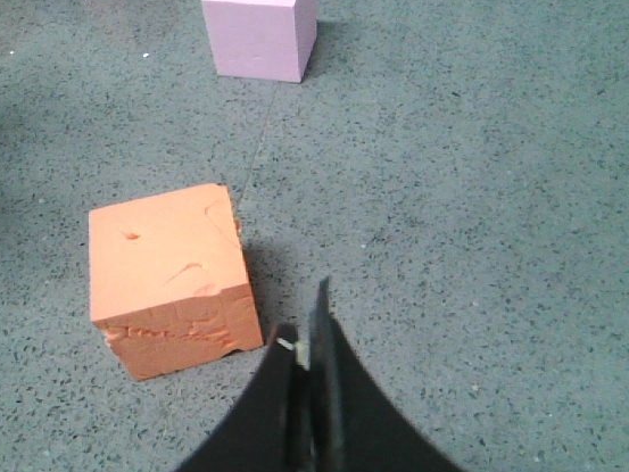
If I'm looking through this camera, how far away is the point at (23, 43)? 17.3 inches.
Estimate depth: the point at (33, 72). 16.4 inches.
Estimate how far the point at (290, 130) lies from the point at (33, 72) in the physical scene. 8.2 inches.
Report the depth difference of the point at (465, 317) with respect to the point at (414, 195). -1.9 inches.
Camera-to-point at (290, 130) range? 14.5 inches.
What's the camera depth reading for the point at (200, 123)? 14.8 inches.
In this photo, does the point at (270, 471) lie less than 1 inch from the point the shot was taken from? No.
